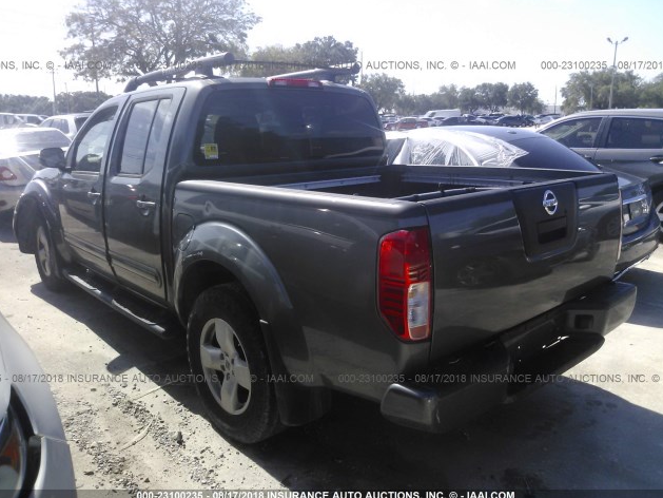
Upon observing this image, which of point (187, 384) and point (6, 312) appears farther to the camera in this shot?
point (6, 312)

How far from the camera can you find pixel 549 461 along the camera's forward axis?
299 cm

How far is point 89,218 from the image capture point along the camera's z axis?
4534mm

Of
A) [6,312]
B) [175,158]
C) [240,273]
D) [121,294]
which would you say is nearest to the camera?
[240,273]

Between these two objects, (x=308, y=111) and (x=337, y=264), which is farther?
(x=308, y=111)

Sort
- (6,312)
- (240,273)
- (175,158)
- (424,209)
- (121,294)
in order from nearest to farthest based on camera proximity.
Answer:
1. (424,209)
2. (240,273)
3. (175,158)
4. (121,294)
5. (6,312)

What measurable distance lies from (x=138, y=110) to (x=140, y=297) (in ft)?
4.54

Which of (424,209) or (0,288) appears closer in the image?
(424,209)

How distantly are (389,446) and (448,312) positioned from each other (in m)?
1.23

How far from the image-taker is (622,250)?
205 inches

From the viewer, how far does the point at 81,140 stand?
4941 mm

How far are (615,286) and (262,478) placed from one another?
2.22 metres

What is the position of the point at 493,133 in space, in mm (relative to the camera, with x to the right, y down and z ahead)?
(1838, -1307, 6360)

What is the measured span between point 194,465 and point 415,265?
5.80 ft

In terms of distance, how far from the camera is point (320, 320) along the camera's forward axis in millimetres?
2433

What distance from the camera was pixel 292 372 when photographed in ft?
8.65

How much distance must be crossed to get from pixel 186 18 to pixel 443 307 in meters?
29.2

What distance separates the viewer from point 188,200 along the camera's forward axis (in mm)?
3283

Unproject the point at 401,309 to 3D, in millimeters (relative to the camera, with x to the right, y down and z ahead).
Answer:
(268, 234, 2166)

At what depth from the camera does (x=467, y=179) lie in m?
3.95

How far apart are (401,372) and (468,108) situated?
218 ft

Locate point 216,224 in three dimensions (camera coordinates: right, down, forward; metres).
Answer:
(-0.61, -0.13, 2.99)

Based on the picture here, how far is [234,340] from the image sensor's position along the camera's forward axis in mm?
3010
